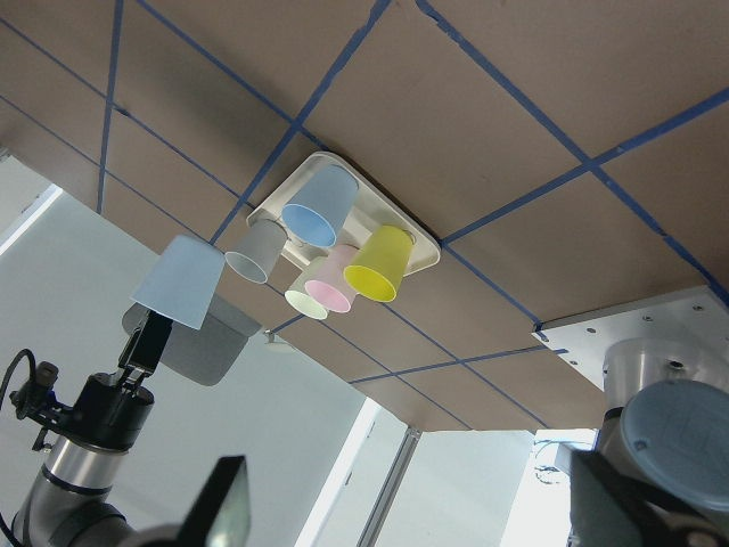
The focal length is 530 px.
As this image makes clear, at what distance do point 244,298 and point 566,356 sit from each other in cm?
72.0

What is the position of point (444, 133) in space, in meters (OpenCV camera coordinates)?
(0.080, -0.144, 0.545)

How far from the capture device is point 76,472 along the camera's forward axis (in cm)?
54.4

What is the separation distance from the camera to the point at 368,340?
1.07 meters

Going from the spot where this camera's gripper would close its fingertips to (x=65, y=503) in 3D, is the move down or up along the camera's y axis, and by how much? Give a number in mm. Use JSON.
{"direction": "down", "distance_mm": 178}

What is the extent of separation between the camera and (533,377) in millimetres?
884

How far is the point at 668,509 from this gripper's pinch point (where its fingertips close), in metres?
0.35

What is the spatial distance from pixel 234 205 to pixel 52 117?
14.29 inches

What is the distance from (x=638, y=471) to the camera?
43.3 centimetres

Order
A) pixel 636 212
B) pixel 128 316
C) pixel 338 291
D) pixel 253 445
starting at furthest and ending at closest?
pixel 253 445, pixel 128 316, pixel 338 291, pixel 636 212

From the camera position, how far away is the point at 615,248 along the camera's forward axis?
56.7cm

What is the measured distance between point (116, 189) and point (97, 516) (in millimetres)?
688

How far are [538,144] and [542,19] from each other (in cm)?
12.3

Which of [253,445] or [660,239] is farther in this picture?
[253,445]

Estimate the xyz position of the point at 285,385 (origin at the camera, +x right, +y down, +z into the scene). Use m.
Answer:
(-0.388, 0.533, 2.520)

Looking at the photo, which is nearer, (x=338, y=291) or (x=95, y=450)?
(x=95, y=450)

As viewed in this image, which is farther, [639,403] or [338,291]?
[338,291]

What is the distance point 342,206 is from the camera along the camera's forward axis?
0.64m

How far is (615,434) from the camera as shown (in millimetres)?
468

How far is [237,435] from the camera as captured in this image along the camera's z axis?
237.6 cm

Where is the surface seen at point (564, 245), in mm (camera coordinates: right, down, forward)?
(223, -32, 598)

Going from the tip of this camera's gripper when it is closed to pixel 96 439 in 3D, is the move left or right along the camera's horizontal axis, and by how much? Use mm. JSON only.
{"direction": "left", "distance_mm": 295}

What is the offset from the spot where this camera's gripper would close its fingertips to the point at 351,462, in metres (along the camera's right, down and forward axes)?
(-0.088, 0.861, 2.423)

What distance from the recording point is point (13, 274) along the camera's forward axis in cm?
211.4

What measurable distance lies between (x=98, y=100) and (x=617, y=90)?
0.72m

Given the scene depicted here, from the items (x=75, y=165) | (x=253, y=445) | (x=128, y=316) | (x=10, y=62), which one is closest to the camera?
(x=10, y=62)

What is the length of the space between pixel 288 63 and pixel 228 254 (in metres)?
0.36
